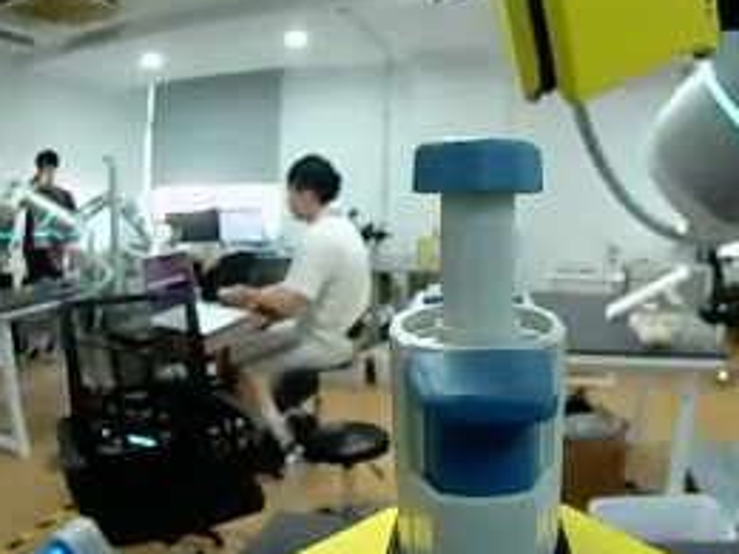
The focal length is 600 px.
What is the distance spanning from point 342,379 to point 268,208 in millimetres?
2415

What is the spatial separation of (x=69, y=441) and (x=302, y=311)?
1.220m

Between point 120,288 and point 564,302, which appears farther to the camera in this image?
point 120,288

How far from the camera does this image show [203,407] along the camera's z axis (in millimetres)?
1703

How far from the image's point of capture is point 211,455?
1651mm

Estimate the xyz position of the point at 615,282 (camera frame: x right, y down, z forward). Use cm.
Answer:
(145.7, 3.3, 338.7)

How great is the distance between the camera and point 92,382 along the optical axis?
5.349 ft

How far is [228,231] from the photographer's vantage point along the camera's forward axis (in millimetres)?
5924

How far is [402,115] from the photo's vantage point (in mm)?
5395

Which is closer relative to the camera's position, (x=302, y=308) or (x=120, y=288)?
(x=302, y=308)

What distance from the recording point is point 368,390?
3.772m

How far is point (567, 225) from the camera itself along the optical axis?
4.947 m

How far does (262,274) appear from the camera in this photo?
4.516 m

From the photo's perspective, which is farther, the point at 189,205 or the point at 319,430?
the point at 189,205

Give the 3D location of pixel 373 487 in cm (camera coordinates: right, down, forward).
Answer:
(0.0, 88.3, 244.3)

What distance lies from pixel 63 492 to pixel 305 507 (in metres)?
1.107

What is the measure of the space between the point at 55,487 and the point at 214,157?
4154mm
